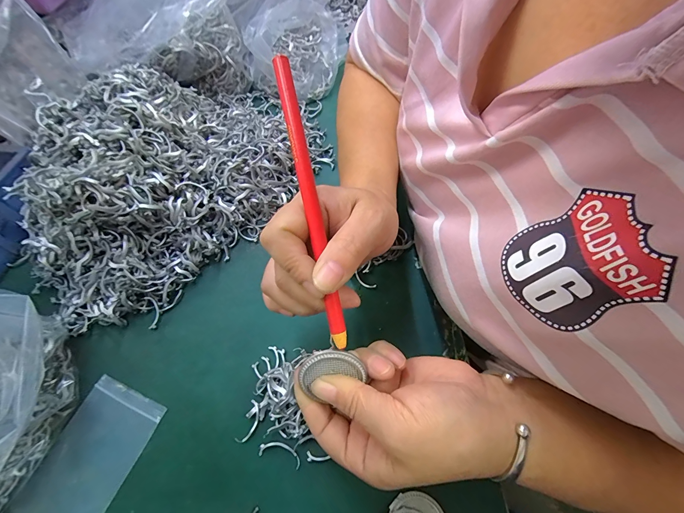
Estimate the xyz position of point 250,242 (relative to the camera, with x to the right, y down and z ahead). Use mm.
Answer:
(-108, -17, 362)

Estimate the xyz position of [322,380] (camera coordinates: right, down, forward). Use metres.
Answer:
(-0.011, 0.073, 0.182)

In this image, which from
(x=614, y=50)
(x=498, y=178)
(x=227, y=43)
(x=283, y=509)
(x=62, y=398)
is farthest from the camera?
(x=227, y=43)

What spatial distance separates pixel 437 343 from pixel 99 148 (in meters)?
0.386

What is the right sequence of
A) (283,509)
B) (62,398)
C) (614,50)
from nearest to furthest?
(614,50)
(283,509)
(62,398)

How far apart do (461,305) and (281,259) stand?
12.3 cm

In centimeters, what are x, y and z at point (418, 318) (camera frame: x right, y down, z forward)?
(7.3, 5.8, 29.0)

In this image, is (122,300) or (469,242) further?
(122,300)

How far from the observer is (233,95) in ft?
1.581

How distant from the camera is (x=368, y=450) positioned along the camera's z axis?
0.559ft

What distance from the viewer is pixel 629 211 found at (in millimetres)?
119

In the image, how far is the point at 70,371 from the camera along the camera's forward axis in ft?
0.994

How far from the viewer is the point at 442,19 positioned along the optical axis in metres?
0.183

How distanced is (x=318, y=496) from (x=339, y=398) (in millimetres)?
118

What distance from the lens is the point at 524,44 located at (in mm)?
151

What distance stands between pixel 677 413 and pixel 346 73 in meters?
0.339

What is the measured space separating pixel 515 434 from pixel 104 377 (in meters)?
0.351

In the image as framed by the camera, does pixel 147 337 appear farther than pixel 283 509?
Yes

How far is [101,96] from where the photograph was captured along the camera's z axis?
13.60 inches

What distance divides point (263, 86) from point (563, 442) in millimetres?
547

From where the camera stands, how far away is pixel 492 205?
0.191 m

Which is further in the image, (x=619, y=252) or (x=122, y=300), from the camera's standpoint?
(x=122, y=300)

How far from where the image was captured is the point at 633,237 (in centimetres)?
11.4
